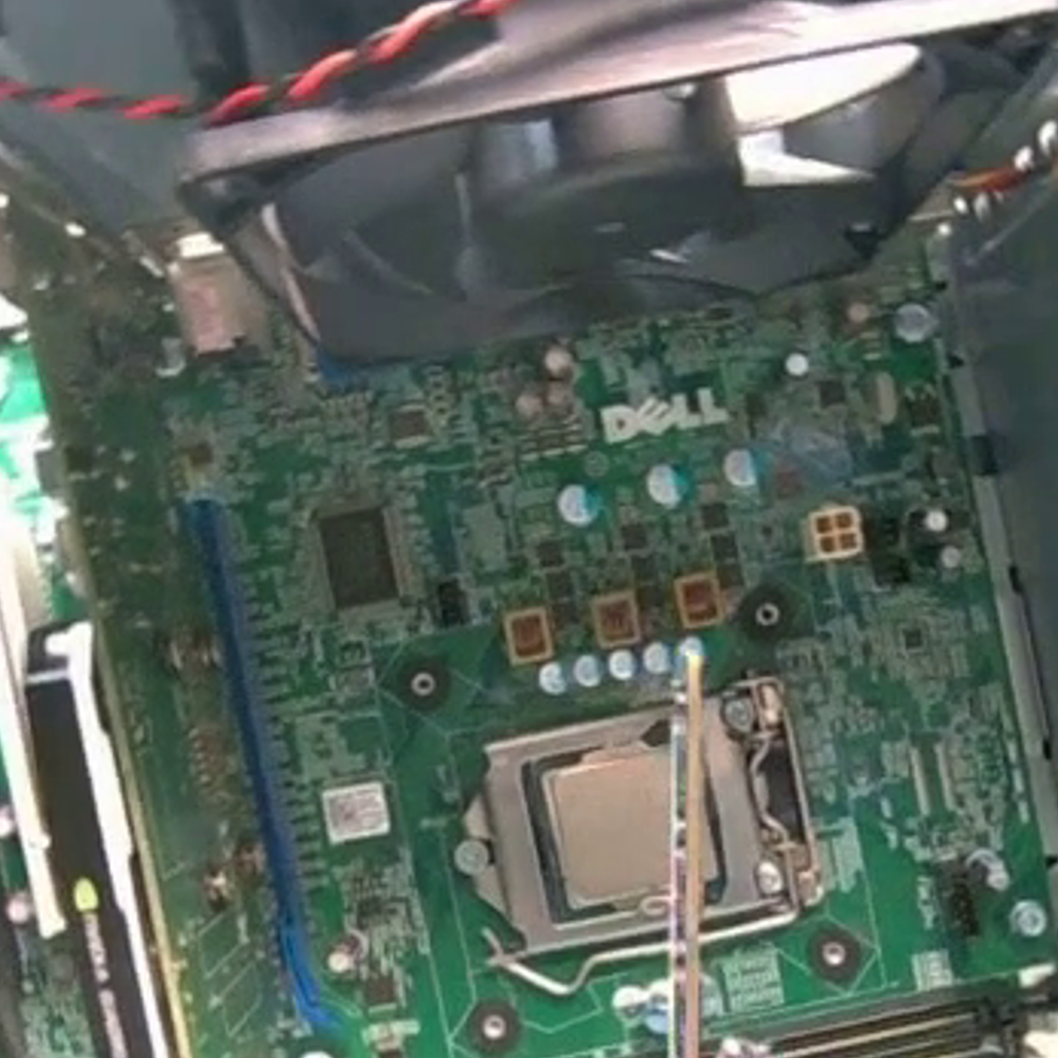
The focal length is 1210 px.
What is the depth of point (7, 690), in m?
0.244
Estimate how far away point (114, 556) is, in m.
0.195
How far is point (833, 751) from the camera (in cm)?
26.2
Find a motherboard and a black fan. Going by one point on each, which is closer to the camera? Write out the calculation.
Motherboard: at (257, 660), depth ≈ 25.7 cm
Black fan: at (684, 129), depth ≈ 14.7 cm
Depths: 14.7 < 25.7
Closer to the camera: black fan
